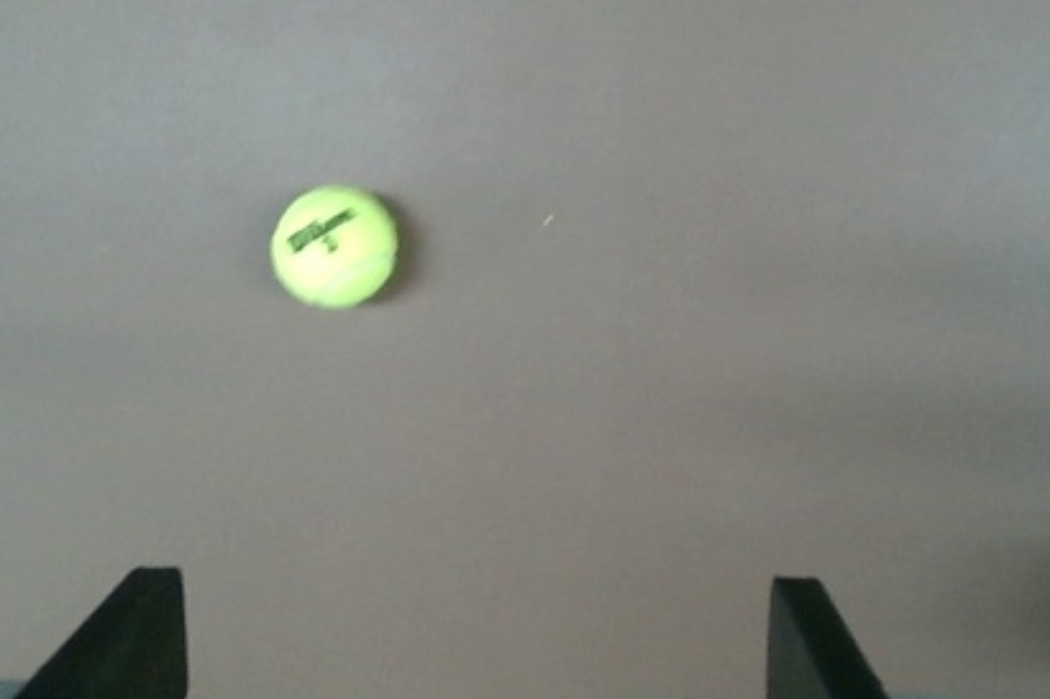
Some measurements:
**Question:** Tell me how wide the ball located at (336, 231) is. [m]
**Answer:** roughly 0.068m

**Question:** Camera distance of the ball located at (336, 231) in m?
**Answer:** roughly 0.542m

